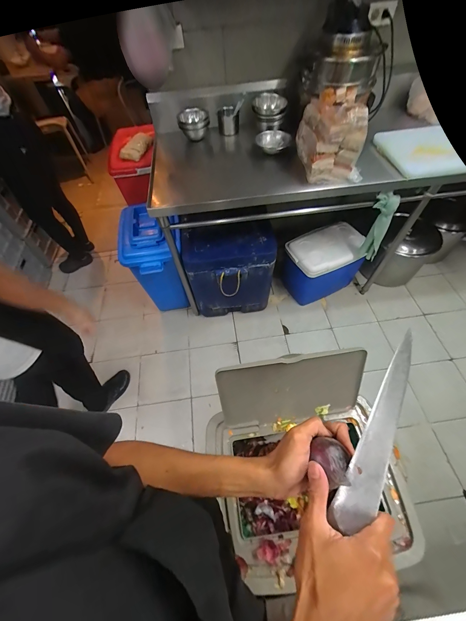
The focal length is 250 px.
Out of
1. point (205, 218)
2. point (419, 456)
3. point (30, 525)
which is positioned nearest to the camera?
point (30, 525)

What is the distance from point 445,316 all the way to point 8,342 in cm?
210.4

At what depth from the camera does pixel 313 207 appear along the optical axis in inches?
43.14

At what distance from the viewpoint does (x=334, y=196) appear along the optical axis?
3.389 ft

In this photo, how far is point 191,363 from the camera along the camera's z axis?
150.2 centimetres

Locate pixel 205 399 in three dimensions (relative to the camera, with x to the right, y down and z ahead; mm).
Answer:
(-151, 486, 1382)

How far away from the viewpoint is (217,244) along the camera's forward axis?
1217mm

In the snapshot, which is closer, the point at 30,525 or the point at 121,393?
the point at 30,525

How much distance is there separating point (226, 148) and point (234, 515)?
1514 millimetres

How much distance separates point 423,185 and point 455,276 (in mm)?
979

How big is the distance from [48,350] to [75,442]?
2.460 feet

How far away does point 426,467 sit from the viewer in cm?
115.7

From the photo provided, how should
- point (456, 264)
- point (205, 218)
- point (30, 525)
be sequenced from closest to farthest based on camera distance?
point (30, 525)
point (205, 218)
point (456, 264)

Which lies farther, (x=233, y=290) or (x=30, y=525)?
(x=233, y=290)

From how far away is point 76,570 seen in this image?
17.7 centimetres

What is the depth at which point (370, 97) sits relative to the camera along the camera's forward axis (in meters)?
1.11

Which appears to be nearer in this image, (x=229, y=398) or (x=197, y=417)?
(x=229, y=398)

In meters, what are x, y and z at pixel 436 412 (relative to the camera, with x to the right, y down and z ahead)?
(1.022, 0.512, 1.273)

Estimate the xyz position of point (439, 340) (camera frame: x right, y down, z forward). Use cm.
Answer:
(122.3, 18.0, 150.4)

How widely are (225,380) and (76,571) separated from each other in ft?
1.43

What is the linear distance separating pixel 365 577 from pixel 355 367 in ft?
1.39

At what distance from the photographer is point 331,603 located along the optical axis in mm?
229

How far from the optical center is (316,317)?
5.196 feet
